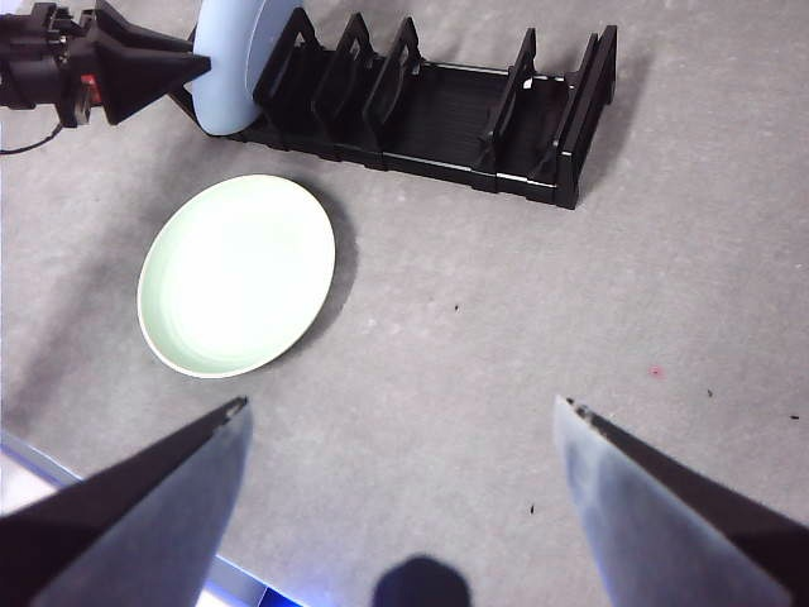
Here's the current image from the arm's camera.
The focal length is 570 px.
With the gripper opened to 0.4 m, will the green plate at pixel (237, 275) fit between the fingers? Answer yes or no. yes
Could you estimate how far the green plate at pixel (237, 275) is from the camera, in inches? 21.7 in, roughly.
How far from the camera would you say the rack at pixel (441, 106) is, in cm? The rack at pixel (441, 106) sits about 54.1 cm away.
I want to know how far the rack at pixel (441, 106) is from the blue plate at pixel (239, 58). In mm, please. Just about 184 mm.
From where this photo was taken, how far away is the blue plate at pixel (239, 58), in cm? About 47.2 cm from the camera.
